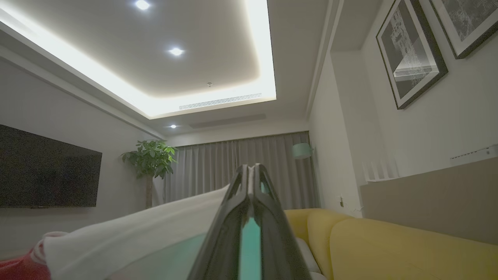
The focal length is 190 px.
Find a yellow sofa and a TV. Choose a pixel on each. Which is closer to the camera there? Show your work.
Yellow sofa: at (389, 245), depth ~ 60.1 cm
TV: at (46, 171), depth ~ 186.0 cm
Compare the depths: 60.1 < 186.0
Closer: yellow sofa
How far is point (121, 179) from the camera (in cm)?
287.9
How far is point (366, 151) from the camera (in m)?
1.517
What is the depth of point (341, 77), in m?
1.713
